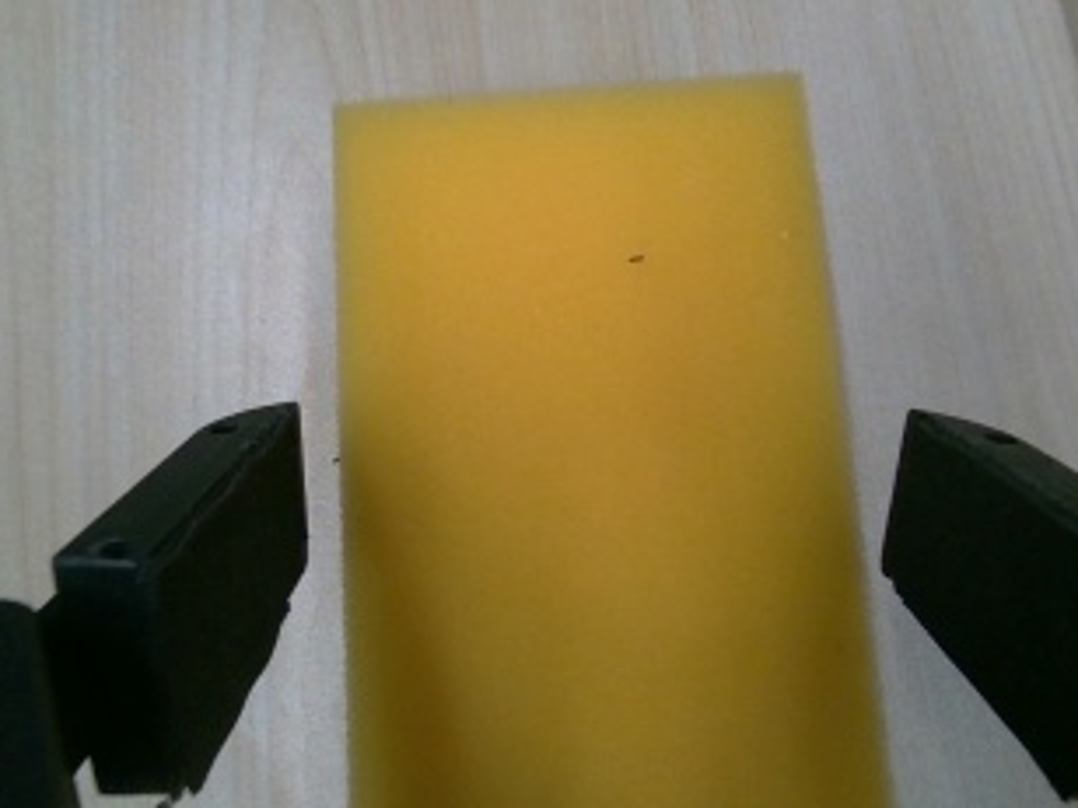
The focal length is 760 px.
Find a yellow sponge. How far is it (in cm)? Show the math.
Location: (610, 655)
Edges: (345, 456), (842, 441)
Span in pixels = √((842 - 345)² + (456 - 441)²) = 497 px
Physical span ≈ 6.7 cm
Distance = focal length · physical span / span in pixels = 760 · 6.7 / 497 = 10.2 cm
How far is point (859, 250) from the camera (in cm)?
14.1
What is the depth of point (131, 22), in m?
0.153
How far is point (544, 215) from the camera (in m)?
0.107
